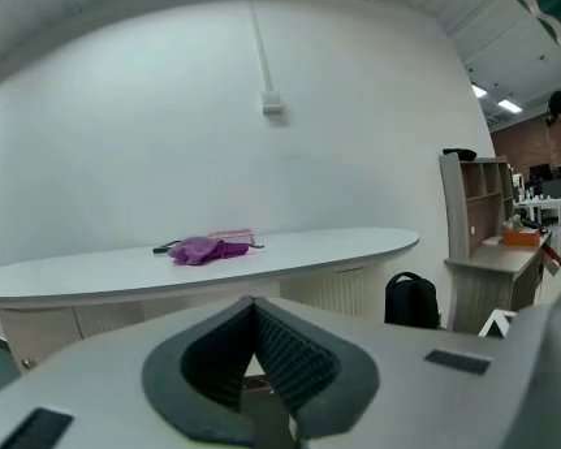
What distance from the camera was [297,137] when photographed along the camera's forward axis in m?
0.795

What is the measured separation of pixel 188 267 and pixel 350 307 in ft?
1.156

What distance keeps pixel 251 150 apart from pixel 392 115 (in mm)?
798

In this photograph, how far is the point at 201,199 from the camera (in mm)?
716

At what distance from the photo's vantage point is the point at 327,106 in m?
0.824

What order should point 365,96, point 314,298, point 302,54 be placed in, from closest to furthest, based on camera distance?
point 314,298 → point 302,54 → point 365,96

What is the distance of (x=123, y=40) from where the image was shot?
564 millimetres

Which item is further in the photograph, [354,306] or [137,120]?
[137,120]

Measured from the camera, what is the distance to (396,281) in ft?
2.433

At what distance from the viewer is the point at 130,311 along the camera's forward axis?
362 mm

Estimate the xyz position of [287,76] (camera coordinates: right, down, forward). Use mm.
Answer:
(51, -690, 775)

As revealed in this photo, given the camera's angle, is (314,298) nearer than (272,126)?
Yes

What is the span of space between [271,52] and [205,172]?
2.262 ft

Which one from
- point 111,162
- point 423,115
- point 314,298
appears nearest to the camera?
point 314,298

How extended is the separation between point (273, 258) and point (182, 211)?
515mm

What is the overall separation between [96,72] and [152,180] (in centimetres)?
72.2

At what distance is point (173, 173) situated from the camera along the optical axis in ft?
2.248

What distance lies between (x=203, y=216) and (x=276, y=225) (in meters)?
0.291

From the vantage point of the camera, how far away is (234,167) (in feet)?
2.429

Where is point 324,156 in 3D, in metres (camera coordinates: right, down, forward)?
(0.198, -0.291, 0.826)

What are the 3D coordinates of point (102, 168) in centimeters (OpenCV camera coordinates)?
(-75.3, -22.6, 60.7)

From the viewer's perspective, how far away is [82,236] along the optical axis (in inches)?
23.52
